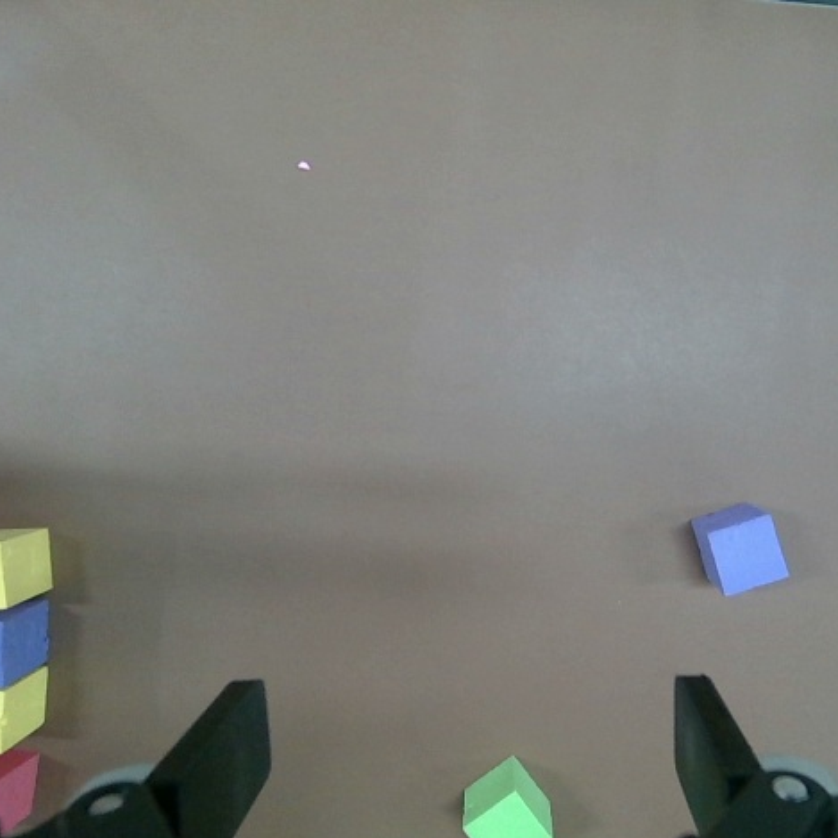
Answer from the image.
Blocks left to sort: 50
Question: The purple block at (738, 547) — how wide is it in reality, in inches?
Answer: 2.7 inches

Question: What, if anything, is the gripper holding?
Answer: The gripper isn't holding anything.

Question: Tell me the distance from the viewpoint to the purple block at (738, 547). In inches, please.
Answer: 23.6 inches

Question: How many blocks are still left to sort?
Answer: There are 50 blocks left to sort.

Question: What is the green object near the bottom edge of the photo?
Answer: A green block

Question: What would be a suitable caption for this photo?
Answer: Open gripper jaws above a plain brownish-grey surface with a few colourful blocks.

